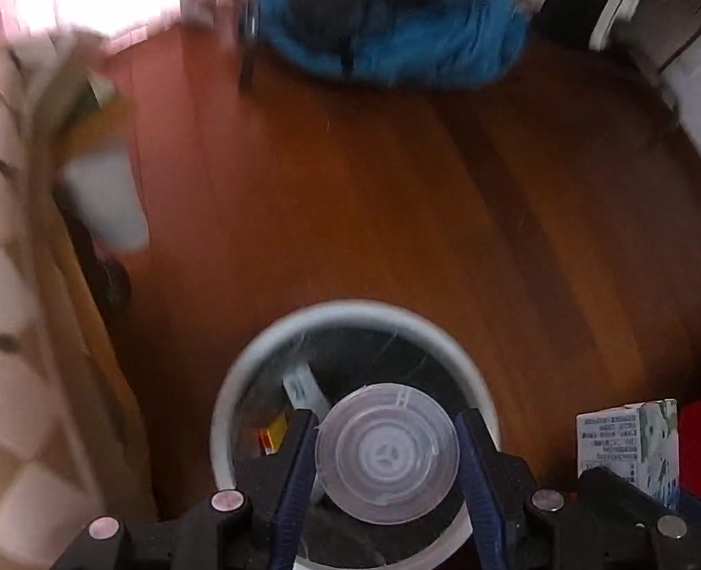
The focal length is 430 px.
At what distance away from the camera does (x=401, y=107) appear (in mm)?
863

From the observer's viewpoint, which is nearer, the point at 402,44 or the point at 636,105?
the point at 402,44

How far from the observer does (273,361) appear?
0.36 metres

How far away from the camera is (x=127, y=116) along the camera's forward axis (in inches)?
16.03

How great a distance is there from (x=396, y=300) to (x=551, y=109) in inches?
30.46

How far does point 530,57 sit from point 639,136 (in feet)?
1.51

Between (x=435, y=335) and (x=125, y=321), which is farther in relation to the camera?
(x=125, y=321)

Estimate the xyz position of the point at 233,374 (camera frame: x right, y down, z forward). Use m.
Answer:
(-0.094, 0.070, 0.327)

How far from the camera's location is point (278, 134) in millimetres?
762

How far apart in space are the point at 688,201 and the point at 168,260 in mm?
1507

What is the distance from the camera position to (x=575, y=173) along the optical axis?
940 mm

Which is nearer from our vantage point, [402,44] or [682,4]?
[402,44]

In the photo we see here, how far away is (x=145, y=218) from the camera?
1.982 feet

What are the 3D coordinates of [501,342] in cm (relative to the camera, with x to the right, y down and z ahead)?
(26.5, 10.0, 71.4)

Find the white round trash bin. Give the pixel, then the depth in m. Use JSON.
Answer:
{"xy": [244, 386], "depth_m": 0.327}

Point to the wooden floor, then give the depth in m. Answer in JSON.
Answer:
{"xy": [451, 199], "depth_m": 0.800}

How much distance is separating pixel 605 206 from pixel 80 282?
108.4cm

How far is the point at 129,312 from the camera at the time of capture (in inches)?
23.07

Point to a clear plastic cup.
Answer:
[387,452]

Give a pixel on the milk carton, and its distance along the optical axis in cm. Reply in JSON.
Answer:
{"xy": [628, 442], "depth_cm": 12.8}

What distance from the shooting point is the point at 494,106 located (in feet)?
3.11
